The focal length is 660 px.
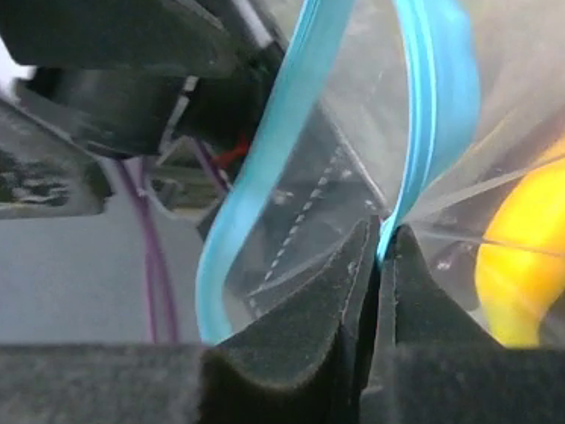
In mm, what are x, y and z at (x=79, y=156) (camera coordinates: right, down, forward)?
(-39, -11, 139)

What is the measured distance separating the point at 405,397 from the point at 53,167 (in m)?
0.118

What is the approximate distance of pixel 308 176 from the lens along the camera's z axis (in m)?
0.430

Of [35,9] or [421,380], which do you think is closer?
[421,380]

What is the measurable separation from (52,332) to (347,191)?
309 millimetres

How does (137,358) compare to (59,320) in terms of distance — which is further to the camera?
(59,320)

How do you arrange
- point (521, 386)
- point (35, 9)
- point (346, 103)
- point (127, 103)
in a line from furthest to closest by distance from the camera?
point (346, 103), point (127, 103), point (35, 9), point (521, 386)

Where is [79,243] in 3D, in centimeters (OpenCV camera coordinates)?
(-16.0, 2.3, 57.7)

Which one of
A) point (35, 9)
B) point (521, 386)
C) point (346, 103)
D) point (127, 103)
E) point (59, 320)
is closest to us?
point (521, 386)

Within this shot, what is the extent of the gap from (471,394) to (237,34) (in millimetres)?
470

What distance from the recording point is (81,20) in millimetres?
188

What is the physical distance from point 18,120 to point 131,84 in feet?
0.717

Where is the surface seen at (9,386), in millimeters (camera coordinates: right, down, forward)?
(-13, 8, 36)

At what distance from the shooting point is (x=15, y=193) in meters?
0.144

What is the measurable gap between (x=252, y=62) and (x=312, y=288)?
36.8 centimetres

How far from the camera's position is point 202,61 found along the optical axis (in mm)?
183

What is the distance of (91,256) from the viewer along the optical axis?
1.862 feet

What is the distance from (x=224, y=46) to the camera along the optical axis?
0.591 ft

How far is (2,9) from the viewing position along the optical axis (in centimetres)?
19.6

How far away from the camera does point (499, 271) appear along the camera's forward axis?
242 millimetres

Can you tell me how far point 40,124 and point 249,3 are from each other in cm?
36.1

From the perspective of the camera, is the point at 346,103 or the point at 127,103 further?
the point at 346,103

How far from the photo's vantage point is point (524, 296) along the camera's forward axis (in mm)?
238
